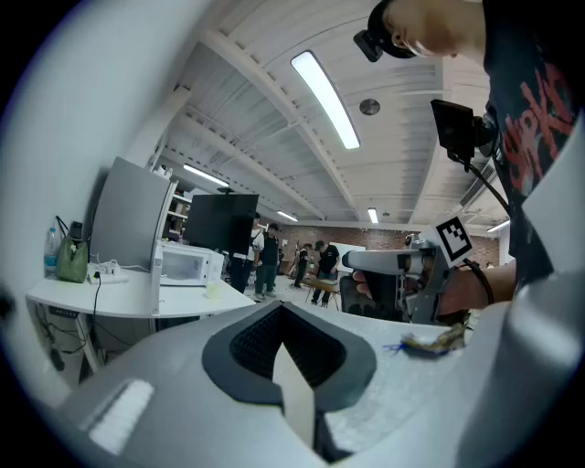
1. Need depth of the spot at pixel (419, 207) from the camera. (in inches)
105.2
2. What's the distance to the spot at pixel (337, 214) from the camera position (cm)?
479.5
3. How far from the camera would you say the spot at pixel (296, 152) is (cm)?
236.1
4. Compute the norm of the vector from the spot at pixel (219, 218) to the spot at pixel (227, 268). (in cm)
201.1
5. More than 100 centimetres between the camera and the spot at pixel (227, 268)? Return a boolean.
True
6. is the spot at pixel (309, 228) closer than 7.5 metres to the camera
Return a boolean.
True
